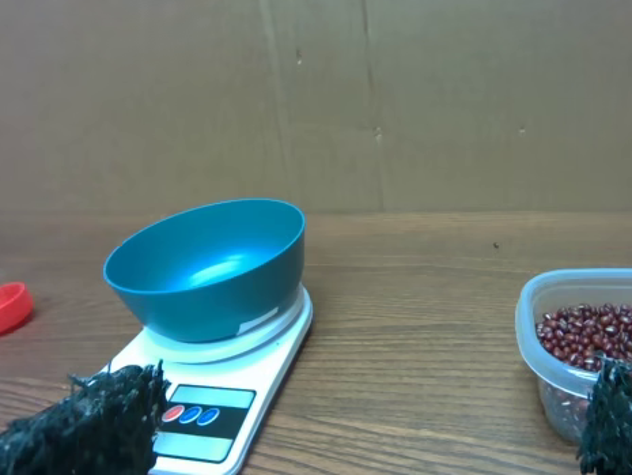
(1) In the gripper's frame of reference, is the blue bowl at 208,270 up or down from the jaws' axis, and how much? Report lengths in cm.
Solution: 15.1 cm down
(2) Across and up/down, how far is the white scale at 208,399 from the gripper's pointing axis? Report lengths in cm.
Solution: 12.6 cm to the left, 17.6 cm down
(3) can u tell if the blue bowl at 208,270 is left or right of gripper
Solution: left
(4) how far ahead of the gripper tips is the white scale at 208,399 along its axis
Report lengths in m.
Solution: approx. 0.168 m
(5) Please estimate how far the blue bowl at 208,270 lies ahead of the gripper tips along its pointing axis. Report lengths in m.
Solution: approx. 0.312 m
